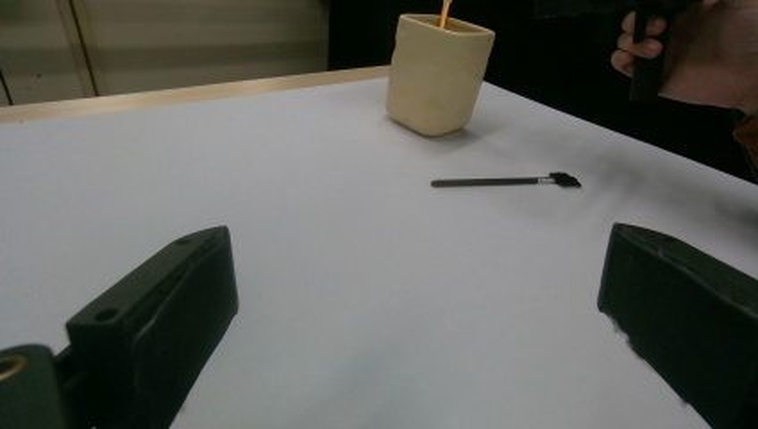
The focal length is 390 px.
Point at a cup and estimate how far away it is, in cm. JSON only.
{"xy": [440, 56], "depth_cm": 37.2}
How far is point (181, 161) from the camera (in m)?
0.311
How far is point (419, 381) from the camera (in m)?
0.187
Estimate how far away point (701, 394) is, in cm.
6.8
